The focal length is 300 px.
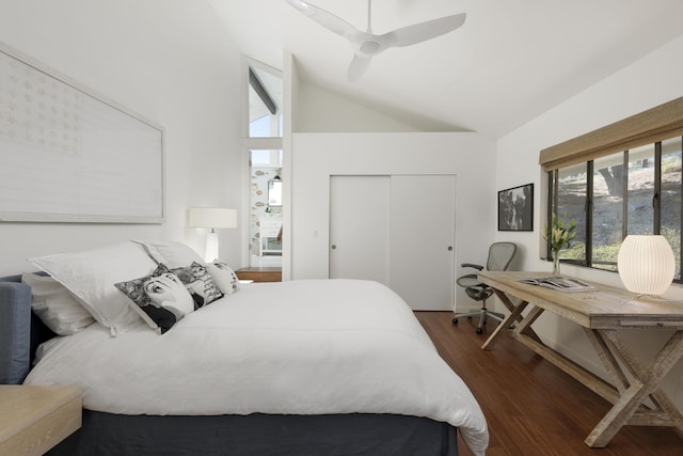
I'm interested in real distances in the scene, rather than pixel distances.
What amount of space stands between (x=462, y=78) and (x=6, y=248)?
3571mm

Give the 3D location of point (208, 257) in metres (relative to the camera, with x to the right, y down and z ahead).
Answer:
(-1.46, 0.33, 3.26)

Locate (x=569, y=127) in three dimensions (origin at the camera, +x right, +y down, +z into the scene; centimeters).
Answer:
(195, -86, 254)

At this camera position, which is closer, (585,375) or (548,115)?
(585,375)

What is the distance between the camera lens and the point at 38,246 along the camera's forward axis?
1.64 m

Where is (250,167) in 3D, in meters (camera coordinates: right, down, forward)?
(-1.43, -0.95, 4.65)

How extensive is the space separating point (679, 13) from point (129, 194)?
11.6 ft

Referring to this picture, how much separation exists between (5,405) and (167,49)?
286 centimetres

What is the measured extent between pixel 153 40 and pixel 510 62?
3.00 metres

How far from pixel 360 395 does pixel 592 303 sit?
1.39 meters

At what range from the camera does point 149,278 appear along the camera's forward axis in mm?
1483

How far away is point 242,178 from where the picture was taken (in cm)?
453

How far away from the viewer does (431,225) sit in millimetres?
3936

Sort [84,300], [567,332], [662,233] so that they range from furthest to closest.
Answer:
[567,332], [662,233], [84,300]

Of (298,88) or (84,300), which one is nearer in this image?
(84,300)

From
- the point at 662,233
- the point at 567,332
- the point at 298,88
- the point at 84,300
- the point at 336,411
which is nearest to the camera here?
the point at 336,411

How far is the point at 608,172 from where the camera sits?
230 centimetres

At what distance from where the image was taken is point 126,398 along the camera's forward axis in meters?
1.15

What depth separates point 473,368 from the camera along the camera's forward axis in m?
2.35

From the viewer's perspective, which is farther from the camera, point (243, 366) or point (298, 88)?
point (298, 88)

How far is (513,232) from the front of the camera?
135 inches

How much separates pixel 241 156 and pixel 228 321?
3599mm

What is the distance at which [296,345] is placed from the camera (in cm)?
123
